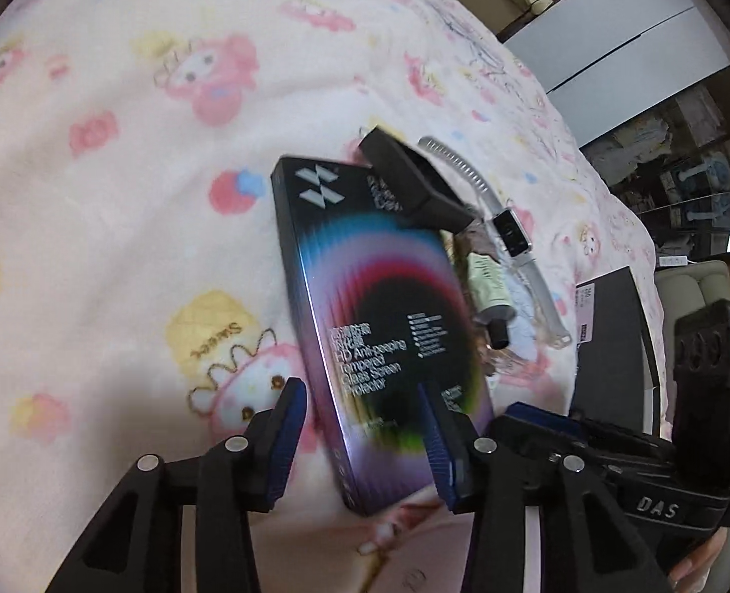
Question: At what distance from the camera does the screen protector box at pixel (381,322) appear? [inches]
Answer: 6.0 inches.

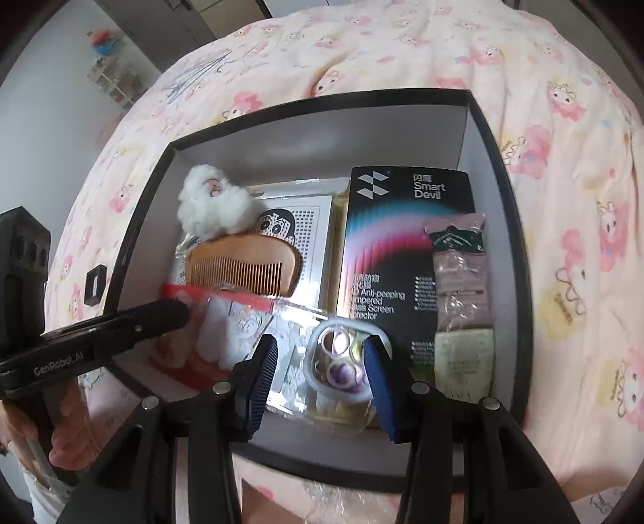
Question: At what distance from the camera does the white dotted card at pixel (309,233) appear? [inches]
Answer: 7.5 inches.

